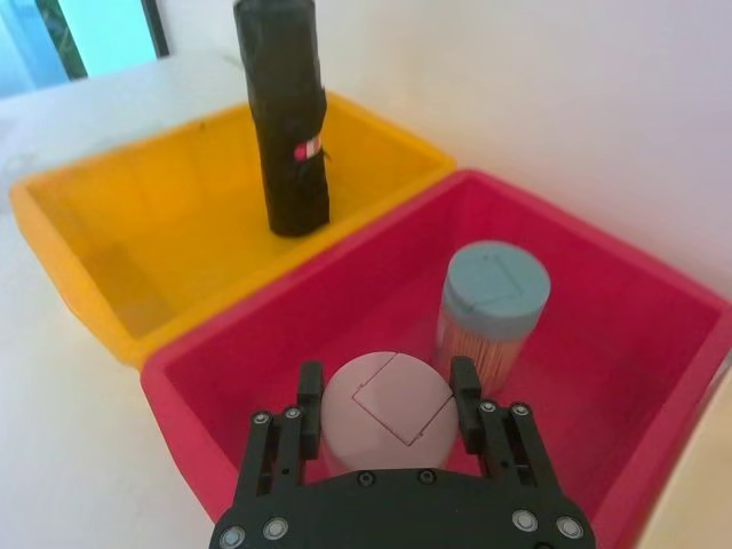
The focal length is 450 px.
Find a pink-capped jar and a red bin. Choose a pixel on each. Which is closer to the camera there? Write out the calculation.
Pink-capped jar: pixel (383, 418), depth ≈ 15.1 cm
Red bin: pixel (641, 379), depth ≈ 25.7 cm
Comparison: 15.1 < 25.7
Answer: pink-capped jar
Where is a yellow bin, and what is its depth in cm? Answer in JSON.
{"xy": [138, 245], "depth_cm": 34.1}
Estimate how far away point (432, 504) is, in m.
0.106
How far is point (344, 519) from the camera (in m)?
0.103
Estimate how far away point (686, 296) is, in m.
0.220
